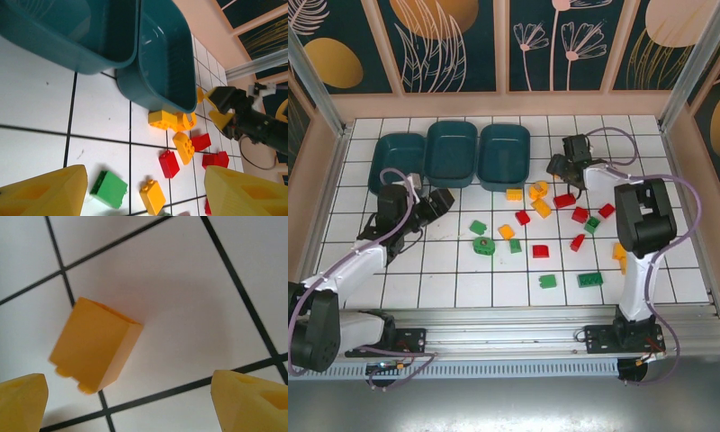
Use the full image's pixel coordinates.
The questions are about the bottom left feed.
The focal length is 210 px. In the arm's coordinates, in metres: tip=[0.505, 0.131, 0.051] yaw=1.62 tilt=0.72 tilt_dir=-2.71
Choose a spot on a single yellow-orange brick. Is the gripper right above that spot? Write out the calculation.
Single yellow-orange brick: at (96, 346)
Spot straight below the gripper: (146, 373)
Gap right in the image ~ -0.017 m
Gap up in the image ~ 0.017 m
Image right, in the arm's axes = (cos(yaw), sin(yaw)) = (cos(1.62), sin(1.62)) = (-0.049, 0.999)
Image up, in the arm's axes = (-sin(yaw), cos(yaw)) = (-0.999, -0.049)
Move = gap right * image right + gap up * image up = -0.017 * (-0.049, 0.999) + 0.017 * (-0.999, -0.049) = (-0.016, -0.018) m
New position = tip + move = (0.505, 0.131) + (-0.016, -0.018) = (0.489, 0.113) m
Length of the move = sqrt((-0.016)**2 + (-0.018)**2) = 0.024 m
Lined up (within 0.02 m)? 0.024 >= 0.02, so no
